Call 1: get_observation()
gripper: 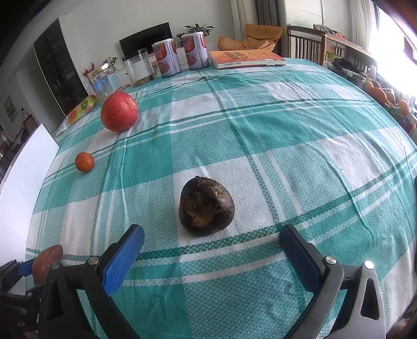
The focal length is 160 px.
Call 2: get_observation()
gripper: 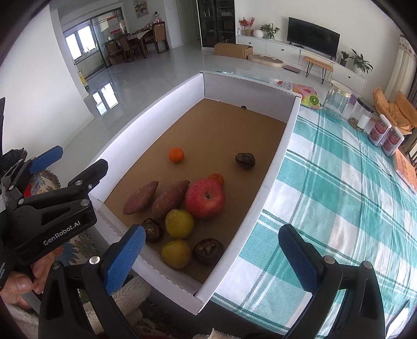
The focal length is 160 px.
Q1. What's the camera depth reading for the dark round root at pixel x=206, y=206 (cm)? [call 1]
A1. 10.6 cm

